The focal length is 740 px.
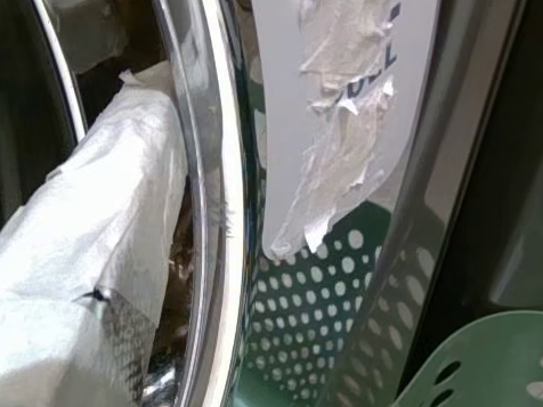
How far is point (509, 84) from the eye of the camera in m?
0.251

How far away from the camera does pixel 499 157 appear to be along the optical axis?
0.279 metres

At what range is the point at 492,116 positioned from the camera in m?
0.264

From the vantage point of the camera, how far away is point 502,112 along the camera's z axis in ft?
0.859

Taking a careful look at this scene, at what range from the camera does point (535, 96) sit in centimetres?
25.2

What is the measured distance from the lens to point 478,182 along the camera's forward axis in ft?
0.962

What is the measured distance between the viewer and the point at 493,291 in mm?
350
